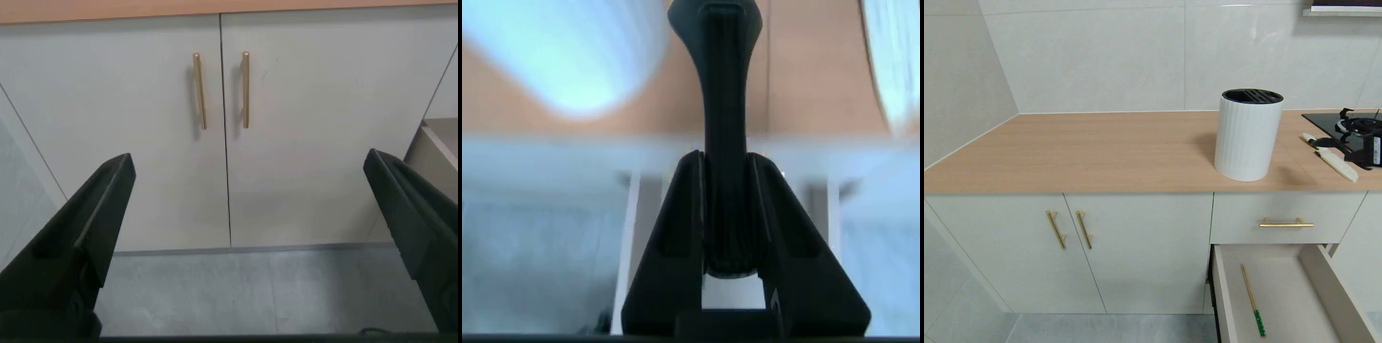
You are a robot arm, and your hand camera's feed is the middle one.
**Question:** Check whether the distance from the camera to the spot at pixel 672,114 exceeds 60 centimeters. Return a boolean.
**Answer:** False

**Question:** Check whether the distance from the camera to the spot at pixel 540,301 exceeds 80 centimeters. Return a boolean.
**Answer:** True

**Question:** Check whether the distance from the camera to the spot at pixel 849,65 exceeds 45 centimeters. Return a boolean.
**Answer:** False

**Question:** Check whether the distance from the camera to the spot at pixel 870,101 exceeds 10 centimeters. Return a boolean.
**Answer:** True

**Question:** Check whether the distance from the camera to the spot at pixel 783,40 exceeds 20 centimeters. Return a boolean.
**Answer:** True

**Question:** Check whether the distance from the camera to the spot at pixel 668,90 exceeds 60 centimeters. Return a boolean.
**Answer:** False

